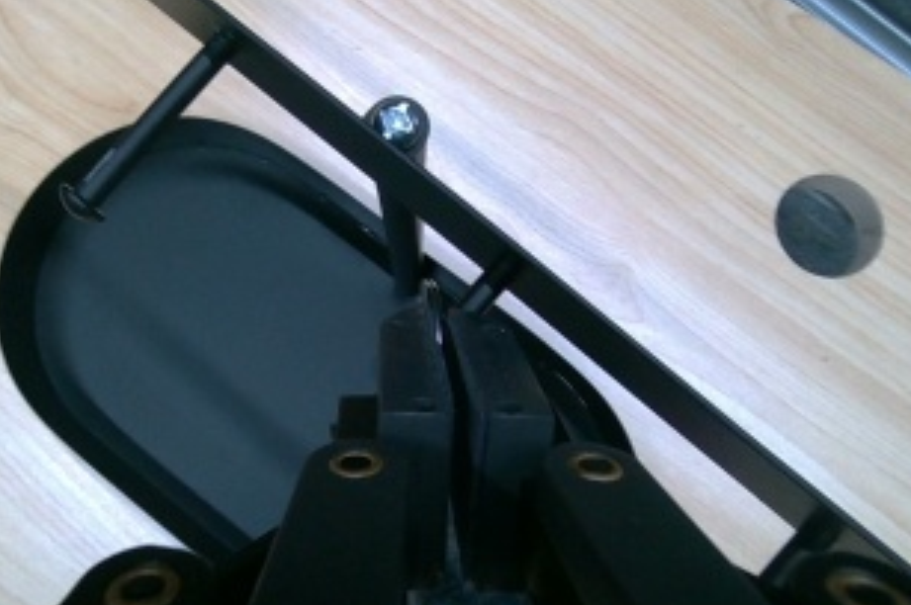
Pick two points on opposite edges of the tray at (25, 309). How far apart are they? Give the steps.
True size ≈ 16.6 cm
Edge pixels: (85, 457), (294, 162)
Size in the image = √((294 − 85)² + (457 − 162)²) = 362 px
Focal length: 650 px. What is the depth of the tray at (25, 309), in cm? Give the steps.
Depth = focal length × true size / size in the image = 650 × 16.6 / 362 = 29.8 cm
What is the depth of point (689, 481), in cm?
28.6
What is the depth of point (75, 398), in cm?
29.5
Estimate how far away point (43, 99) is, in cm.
31.5
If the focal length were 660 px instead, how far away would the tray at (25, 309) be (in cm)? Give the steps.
Depth = focal length × true size / size in the image = 660 × 16.6 / 362 = 30.3 cm
